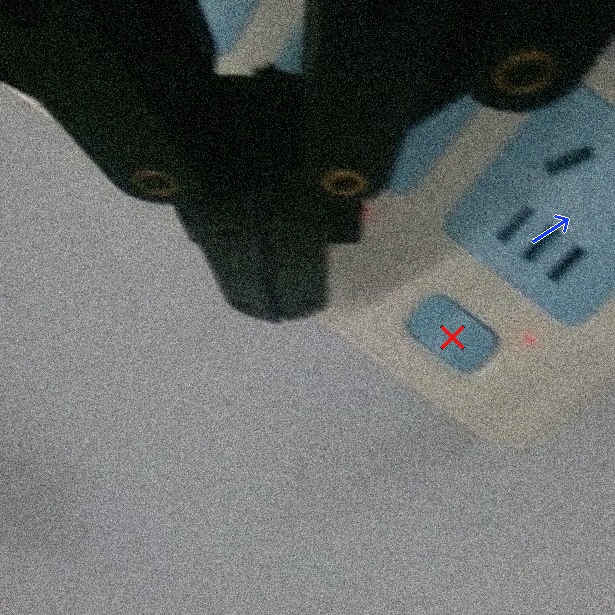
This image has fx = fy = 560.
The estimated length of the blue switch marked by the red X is 2 cm.
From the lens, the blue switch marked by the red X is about 11 cm away.
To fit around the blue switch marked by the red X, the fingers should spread 1 cm.
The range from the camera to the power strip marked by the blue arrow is 10 cm.
